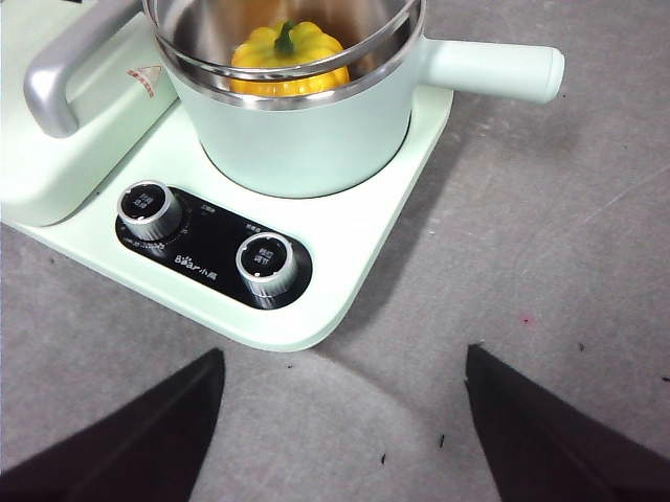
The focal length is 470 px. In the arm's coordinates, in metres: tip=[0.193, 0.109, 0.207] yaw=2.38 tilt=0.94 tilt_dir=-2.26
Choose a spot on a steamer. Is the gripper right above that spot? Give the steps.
Steamer: at (305, 137)
Spot straight below the gripper: (373, 469)
Offset right in the picture ≈ -0.029 m
Offset up in the picture ≈ 0.149 m
Picture right, in the arm's axes = (cos(yaw), sin(yaw)) = (cos(2.38), sin(2.38)) = (-0.724, 0.690)
Picture up, in the arm's axes = (-sin(yaw), cos(yaw)) = (-0.690, -0.724)
Move = offset right * picture right + offset up * picture up = -0.029 * (-0.724, 0.690) + 0.149 * (-0.690, -0.724) = (-0.082, -0.128) m
New position = tip + move = (0.193, 0.109) + (-0.082, -0.128) = (0.111, -0.019) m
Distance to move = sqrt((-0.082)^2 + (-0.128)^2) = 0.152 m
Lined up (within 0.02 m)? 0.152 >= 0.02, so no
